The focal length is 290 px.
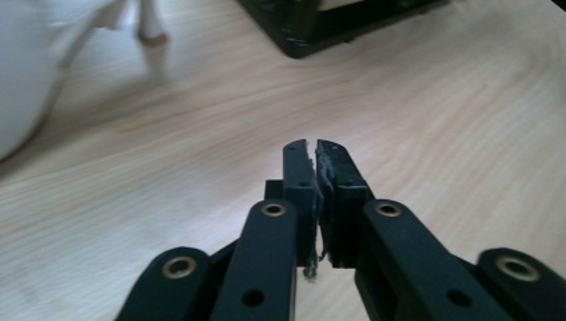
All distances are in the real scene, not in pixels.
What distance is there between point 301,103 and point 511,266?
15.7 cm

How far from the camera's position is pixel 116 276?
4.79 inches

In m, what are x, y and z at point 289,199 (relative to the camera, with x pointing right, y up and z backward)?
(0.002, -0.011, -0.080)

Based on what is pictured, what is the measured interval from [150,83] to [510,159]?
0.911ft

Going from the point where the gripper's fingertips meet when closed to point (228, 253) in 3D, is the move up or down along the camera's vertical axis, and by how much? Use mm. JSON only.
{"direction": "down", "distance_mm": 21}

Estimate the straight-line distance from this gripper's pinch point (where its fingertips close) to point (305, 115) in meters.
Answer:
0.089

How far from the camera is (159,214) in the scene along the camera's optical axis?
13.8 cm

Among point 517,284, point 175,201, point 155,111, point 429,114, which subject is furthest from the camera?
point 429,114

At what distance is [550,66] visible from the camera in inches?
13.51

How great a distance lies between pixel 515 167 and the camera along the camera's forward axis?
23.4 centimetres

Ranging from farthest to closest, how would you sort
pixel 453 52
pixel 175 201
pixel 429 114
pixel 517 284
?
pixel 453 52
pixel 429 114
pixel 175 201
pixel 517 284

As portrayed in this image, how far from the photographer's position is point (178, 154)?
156 mm

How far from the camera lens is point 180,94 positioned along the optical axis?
6.85 inches

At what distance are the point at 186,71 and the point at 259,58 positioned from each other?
54mm

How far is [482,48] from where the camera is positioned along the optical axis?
1.038 feet

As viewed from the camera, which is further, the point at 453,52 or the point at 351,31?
the point at 453,52

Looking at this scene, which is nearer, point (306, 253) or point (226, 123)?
point (306, 253)

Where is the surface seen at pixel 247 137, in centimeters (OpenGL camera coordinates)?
(-2.1, 1.4, -17.4)

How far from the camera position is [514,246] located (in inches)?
7.63

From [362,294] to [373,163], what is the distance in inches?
4.98

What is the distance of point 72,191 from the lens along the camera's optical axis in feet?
0.433

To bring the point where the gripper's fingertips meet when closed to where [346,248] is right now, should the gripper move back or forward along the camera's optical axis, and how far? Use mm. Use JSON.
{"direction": "back", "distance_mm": 29}

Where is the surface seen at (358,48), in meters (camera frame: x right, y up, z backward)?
(0.065, 0.096, -0.248)

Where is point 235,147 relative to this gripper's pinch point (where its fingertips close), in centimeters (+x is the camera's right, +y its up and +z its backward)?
(-3.7, 0.9, -5.6)

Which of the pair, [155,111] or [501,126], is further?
[501,126]

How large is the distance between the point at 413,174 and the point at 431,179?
0.015 meters

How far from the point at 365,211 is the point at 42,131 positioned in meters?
0.156
